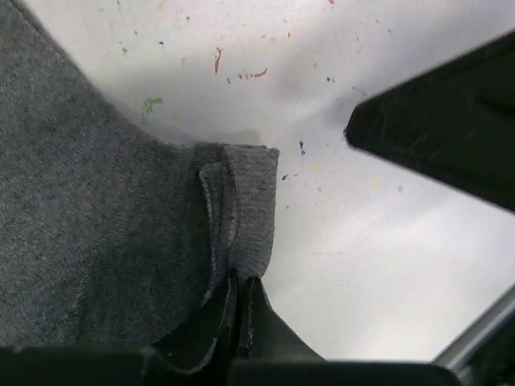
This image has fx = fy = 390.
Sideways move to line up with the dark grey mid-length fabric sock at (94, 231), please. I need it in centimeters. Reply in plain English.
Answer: Roughly 4.9 cm to the left for the dark grey mid-length fabric sock at (94, 231).
